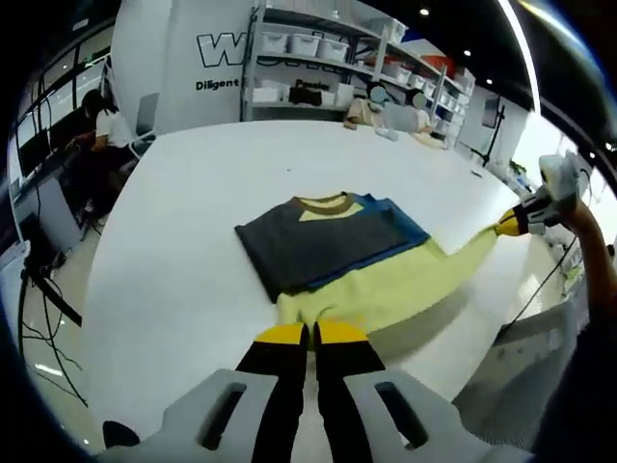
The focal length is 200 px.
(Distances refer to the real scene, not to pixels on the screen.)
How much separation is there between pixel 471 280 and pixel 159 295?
0.330 m

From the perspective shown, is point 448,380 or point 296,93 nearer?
point 448,380

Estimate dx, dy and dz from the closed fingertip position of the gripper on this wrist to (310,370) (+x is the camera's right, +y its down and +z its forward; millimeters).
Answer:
(1, 53, 2)

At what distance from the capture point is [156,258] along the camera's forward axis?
13.9 centimetres

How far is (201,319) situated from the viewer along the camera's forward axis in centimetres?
12.8

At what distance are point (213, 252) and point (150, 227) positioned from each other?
0.077 metres

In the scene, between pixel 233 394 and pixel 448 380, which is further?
pixel 448 380

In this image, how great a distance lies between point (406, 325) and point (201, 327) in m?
0.170

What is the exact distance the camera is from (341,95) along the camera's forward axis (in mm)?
922

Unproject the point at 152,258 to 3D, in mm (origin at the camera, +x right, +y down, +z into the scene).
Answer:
(-140, 23, 138)

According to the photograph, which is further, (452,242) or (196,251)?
(452,242)

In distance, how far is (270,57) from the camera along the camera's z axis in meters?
0.766

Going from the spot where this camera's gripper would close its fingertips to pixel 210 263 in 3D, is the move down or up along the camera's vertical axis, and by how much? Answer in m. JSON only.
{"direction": "up", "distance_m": 0.025}

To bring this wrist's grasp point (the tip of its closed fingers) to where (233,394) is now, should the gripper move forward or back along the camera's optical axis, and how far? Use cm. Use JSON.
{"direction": "back", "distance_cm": 7.5}

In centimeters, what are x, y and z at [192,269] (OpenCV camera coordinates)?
(-9.8, 3.1, 14.3)

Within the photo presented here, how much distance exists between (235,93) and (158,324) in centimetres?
125.6

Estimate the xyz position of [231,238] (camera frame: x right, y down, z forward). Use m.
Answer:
(-0.069, 0.006, 0.166)

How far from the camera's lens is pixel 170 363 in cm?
10.5

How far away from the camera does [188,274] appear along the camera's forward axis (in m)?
0.141

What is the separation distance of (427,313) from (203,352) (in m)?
0.197

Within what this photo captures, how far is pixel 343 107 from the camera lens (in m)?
0.975

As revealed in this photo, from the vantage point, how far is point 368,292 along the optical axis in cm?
15.0

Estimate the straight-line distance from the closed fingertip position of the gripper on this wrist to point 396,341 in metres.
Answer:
0.090

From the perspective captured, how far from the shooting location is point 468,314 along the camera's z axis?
0.170 metres

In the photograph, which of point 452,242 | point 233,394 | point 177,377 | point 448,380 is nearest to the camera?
point 233,394

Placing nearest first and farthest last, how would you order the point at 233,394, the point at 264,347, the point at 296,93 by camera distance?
the point at 233,394 → the point at 264,347 → the point at 296,93

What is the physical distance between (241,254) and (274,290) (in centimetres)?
4.0
